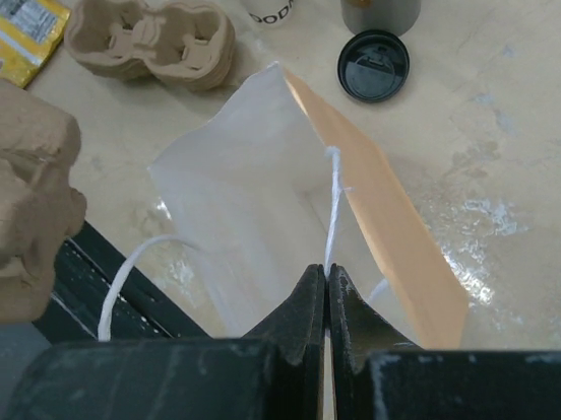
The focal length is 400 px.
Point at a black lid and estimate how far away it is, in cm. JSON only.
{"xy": [375, 59], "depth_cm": 52.0}
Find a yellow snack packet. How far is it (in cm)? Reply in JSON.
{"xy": [34, 18], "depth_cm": 59.2}
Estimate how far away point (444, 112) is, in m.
0.507
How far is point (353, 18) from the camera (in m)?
0.505
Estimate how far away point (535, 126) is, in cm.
48.9
